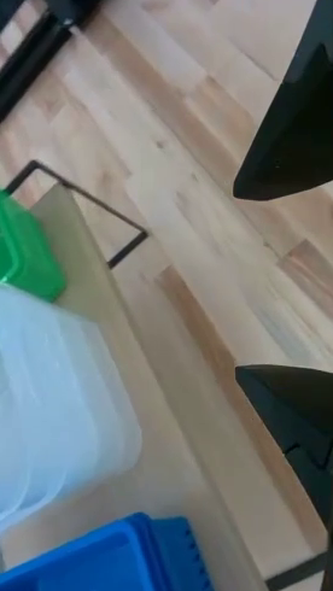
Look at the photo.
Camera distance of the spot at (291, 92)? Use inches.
about 2.8in

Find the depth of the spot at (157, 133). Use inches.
about 20.9in

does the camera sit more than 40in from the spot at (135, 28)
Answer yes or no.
no

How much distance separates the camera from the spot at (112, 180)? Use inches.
about 21.8in

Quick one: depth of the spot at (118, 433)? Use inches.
about 9.7in

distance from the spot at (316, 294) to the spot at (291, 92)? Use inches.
about 12.8in

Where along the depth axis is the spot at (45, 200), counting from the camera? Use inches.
about 15.0in

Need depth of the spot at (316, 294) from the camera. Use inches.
about 14.6in

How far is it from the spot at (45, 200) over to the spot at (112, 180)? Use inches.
about 7.5in

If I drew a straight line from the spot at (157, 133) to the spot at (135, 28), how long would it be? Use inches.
about 7.9in

